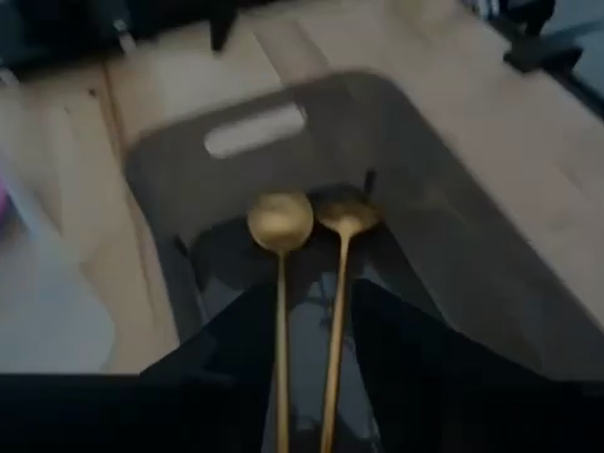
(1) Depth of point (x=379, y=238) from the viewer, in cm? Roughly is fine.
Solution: 25
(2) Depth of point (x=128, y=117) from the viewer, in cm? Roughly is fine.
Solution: 32
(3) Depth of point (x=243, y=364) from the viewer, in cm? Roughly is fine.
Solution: 6
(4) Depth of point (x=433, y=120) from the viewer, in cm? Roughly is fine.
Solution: 31
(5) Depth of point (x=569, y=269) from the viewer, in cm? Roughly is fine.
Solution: 24
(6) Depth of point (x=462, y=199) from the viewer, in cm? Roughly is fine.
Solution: 23
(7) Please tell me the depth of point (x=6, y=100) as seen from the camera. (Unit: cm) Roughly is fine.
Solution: 34
